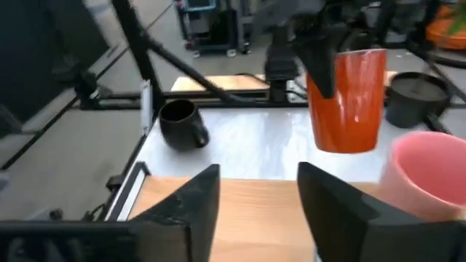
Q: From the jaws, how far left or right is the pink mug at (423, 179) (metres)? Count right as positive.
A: 0.197
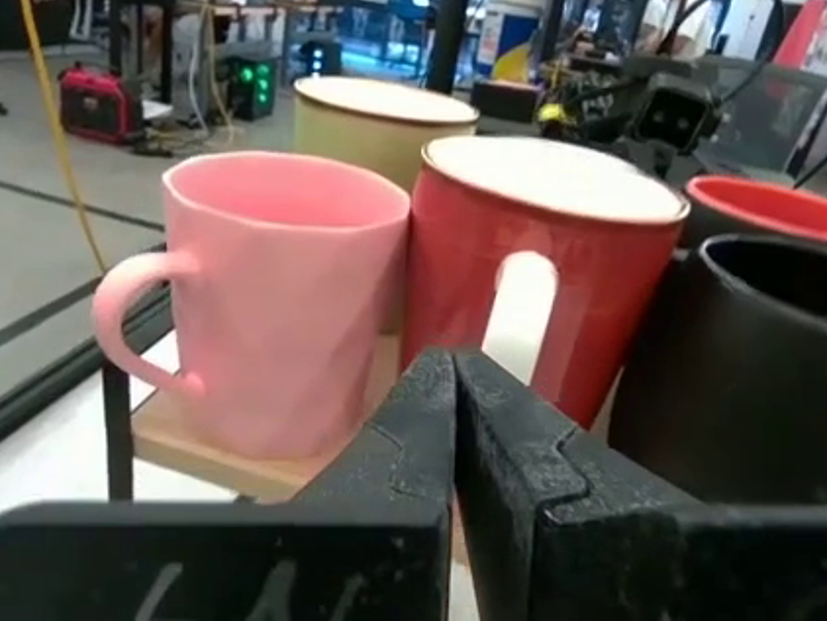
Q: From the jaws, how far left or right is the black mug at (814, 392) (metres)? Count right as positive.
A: 0.103
